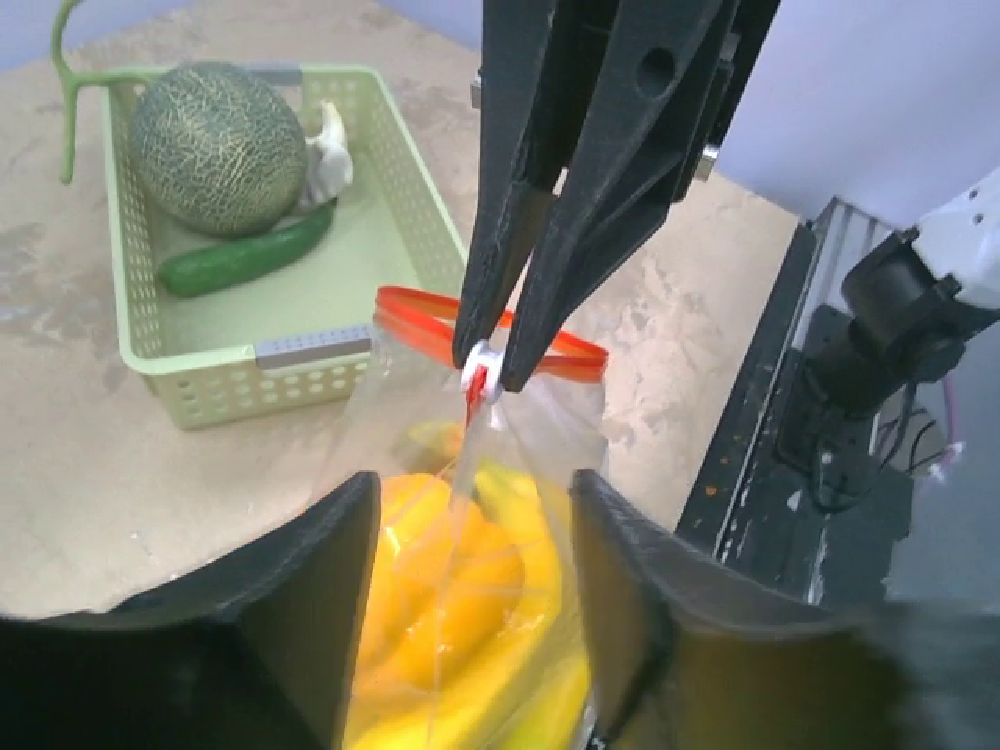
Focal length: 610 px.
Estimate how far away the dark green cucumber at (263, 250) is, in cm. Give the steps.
Physical size: about 12.9 cm
Opposite edges: (164, 285), (327, 229)
Size in the image = sqrt((327 - 164)^2 + (285 - 229)^2) = 172 px
Distance from the camera = focal length * physical size / size in the image = 610 * 12.9 / 172 = 45.8 cm
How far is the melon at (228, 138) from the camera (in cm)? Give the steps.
Physical size: about 11.5 cm
Opposite edges: (160, 207), (276, 91)
Size in the image = sqrt((276 - 160)^2 + (207 - 91)^2) = 164 px
Distance from the camera = focal length * physical size / size in the image = 610 * 11.5 / 164 = 42.8 cm
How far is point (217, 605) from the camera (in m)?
0.070
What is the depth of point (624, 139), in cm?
13.1
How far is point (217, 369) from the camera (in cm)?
33.8
